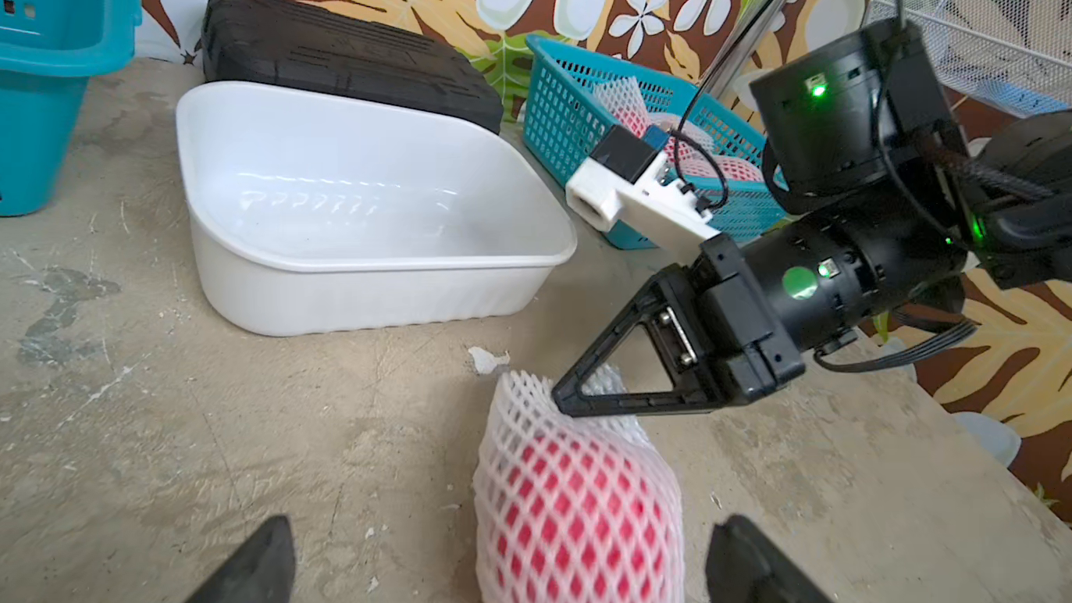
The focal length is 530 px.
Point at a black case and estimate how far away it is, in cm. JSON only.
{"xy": [284, 43], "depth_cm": 39.4}
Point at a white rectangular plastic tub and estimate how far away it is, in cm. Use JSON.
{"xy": [372, 215], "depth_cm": 39.8}
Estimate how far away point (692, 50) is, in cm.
80.2
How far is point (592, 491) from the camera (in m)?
0.196
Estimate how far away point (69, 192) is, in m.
0.299
